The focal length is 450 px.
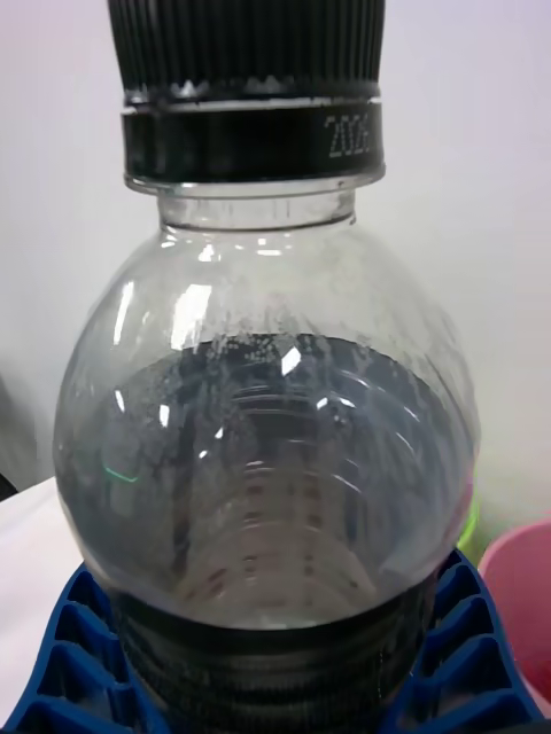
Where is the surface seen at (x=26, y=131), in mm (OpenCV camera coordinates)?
(-460, -452, 842)

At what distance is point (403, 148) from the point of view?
381 millimetres

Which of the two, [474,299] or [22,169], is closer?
[474,299]

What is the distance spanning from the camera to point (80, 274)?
0.89 metres

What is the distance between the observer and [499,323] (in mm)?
372

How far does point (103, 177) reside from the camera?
2.323 ft

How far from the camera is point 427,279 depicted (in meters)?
0.40

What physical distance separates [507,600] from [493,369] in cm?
18.1

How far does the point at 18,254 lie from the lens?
1.09 m

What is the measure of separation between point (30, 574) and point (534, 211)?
798 millimetres

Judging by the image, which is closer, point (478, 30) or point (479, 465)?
point (478, 30)

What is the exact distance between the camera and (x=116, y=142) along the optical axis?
0.65m

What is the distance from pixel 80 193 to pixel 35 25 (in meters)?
0.24

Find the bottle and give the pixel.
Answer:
(270,436)

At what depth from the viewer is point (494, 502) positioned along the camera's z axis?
0.43 m

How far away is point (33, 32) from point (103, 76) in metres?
0.20

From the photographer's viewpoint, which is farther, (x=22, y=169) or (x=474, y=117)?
(x=22, y=169)

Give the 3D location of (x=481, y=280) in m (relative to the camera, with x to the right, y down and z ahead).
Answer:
(0.174, -0.075, 0.371)

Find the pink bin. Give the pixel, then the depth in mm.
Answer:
[522, 596], 312 mm
